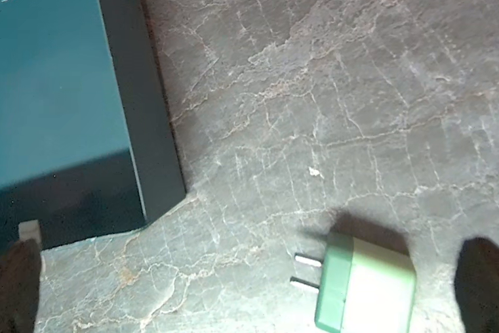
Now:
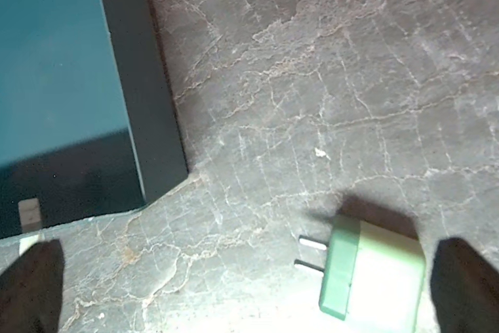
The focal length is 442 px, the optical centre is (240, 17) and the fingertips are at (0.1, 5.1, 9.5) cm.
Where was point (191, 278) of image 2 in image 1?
[188, 298]
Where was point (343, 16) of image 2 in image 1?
[335, 39]
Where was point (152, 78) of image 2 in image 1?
[151, 99]
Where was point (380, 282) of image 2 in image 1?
[374, 297]
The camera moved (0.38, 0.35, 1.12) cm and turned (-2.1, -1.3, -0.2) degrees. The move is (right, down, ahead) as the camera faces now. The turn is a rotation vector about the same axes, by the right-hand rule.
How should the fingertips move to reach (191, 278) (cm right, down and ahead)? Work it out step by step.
In image 1: (188, 298)
Lens distortion: small
Corrected for the turn = (188, 298) rotated by (2.1, 1.3, 0.2) degrees = (198, 275)
Shift in x = 198 − 191 = 7 px, too small to triangulate
Depth by eye ≈ 26.6 cm
Right of the camera ≈ -3.0 cm
Down from the camera ≈ 14.7 cm
From the fingertips = (right, down, depth) − fingertips = (-3.0, 14.7, 26.6) − (0.1, 5.1, 9.5) = (-3.1, 9.6, 17.1) cm
Between the fingers? no
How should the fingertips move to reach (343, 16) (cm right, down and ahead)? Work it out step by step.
In image 1: (335, 39)
Lens distortion: small
Corrected for the turn = (335, 39) rotated by (2.1, 1.3, 0.2) degrees = (345, 23)
Shift in y = 23 − 16 = 7 px, too small to triangulate
Depth by eye ≈ 26.0 cm
Right of the camera = (x − centre x) × depth ÷ focal length = (343 − 240) × 26.0 ÷ 442 = 6.1 cm
Down from the camera = (y − centre y) × depth ÷ focal length = (16 − 17) × 26.0 ÷ 442 = -0.1 cm
From the fingertips = (right, down, depth) − fingertips = (6.1, -0.1, 26.0) − (0.1, 5.1, 9.5) = (6.0, -5.2, 16.5) cm
Between the fingers? no
